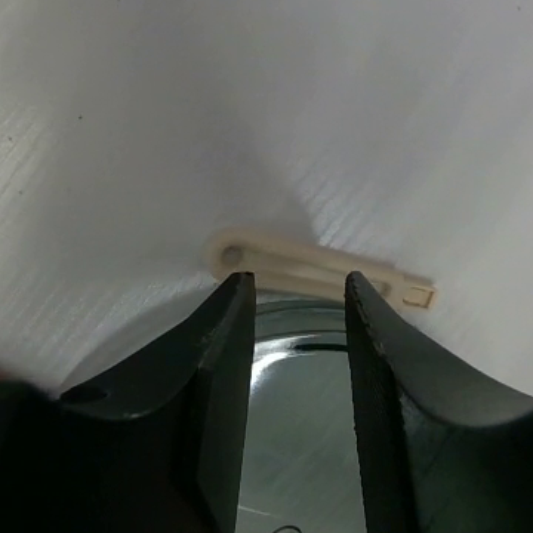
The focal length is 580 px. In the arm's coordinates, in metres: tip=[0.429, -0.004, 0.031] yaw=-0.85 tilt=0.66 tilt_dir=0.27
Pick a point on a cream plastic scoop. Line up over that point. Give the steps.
Cream plastic scoop: pixel (286, 267)
Where the gripper would land: (283, 271)
Offset right in the picture ≈ 0.001 m
Offset up in the picture ≈ 0.002 m
Picture right, in the arm's axes = (cos(yaw), sin(yaw)) = (cos(-0.85), sin(-0.85)) = (0.660, -0.751)
Picture up, in the arm's axes = (-sin(yaw), cos(yaw)) = (0.751, 0.660)
Move = offset right · picture right + offset up · picture up = 0.001 · (0.660, -0.751) + 0.002 · (0.751, 0.660) = (0.002, 0.001) m
Goal = tip + move = (0.429, -0.004) + (0.002, 0.001) = (0.431, -0.003) m
Length of the move = √(0.002² + 0.001²) = 0.002 m
Lined up to begin with (within 0.02 m)? 0.002 < 0.02, so yes
